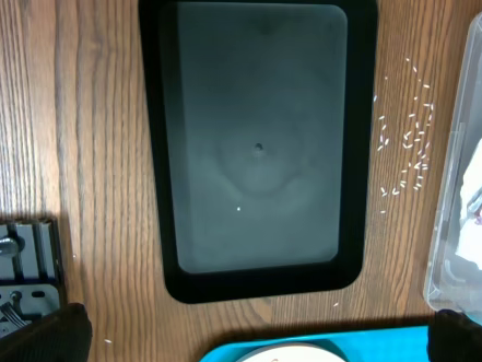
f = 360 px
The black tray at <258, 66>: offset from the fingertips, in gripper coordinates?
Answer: left by 0.3 centimetres, up by 3.8 centimetres, forward by 26.4 centimetres
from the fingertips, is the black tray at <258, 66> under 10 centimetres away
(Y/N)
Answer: N
